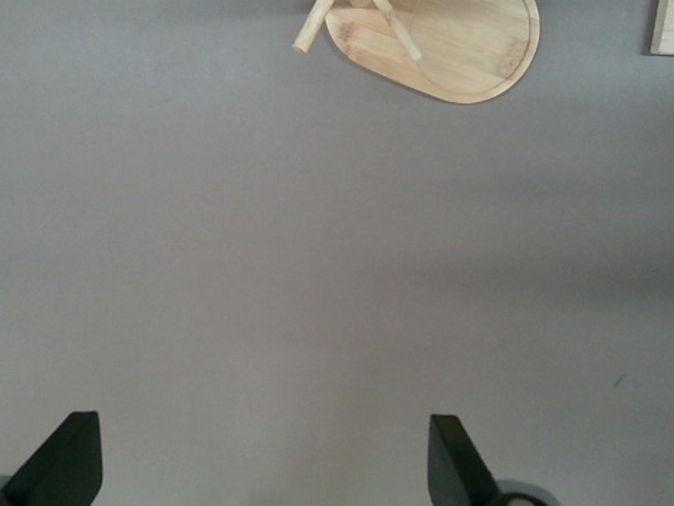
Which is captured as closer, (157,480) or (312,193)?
(312,193)

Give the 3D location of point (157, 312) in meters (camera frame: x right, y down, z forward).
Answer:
(-0.214, 0.071, 0.652)

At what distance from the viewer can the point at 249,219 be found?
0.623 metres

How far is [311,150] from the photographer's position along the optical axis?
1.980 feet

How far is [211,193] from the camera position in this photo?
0.616 meters

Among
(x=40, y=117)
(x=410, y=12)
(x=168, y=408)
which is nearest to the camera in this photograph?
(x=410, y=12)

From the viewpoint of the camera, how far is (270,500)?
71.5 centimetres

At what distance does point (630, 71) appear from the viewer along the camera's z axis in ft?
1.905

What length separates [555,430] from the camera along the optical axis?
26.91 inches

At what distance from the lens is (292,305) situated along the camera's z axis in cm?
64.8

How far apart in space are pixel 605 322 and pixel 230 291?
1.402 feet

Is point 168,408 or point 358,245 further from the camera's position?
point 168,408

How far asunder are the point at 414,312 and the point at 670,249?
0.284 metres

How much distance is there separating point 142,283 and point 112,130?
18.0 centimetres

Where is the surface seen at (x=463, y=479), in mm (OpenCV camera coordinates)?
(27, 48, 121)

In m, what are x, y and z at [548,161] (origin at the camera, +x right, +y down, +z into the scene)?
(0.224, -0.097, 0.604)

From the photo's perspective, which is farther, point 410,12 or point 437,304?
point 437,304

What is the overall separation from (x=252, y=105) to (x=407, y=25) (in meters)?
0.180

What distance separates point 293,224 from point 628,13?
40.3cm

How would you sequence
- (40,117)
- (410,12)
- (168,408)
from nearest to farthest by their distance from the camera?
(410,12) < (40,117) < (168,408)

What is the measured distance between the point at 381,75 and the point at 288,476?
0.495m

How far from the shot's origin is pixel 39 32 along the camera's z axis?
574mm

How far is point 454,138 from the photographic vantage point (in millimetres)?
599
